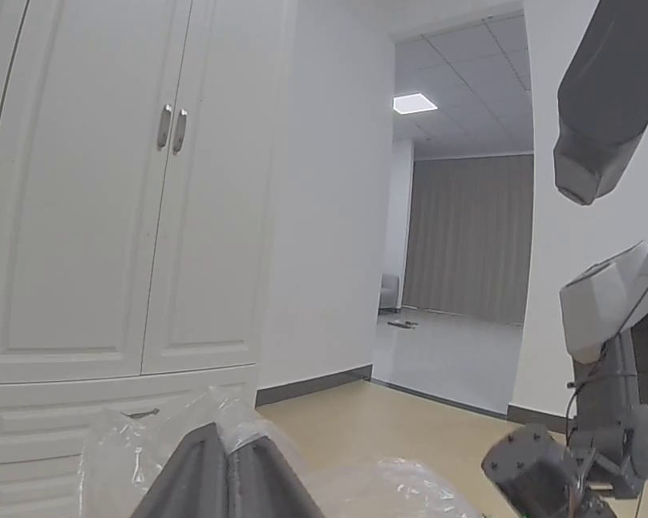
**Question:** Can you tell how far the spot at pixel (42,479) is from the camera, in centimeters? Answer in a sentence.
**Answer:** From the lens, the spot at pixel (42,479) is about 73.0 centimeters away.

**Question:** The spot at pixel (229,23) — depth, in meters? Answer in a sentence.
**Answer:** The spot at pixel (229,23) lies at roughly 1.017 meters from the camera.

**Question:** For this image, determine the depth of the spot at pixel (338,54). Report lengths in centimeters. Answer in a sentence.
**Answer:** Seen from the camera, the spot at pixel (338,54) lies at a depth of 233.3 centimeters.

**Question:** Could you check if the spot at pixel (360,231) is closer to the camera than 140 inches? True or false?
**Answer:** true

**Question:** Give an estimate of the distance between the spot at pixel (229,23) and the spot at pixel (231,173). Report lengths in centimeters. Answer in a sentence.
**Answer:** The estimated distance from the spot at pixel (231,173) to the spot at pixel (229,23) is 42.5 centimeters.

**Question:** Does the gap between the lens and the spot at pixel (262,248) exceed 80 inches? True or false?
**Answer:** false

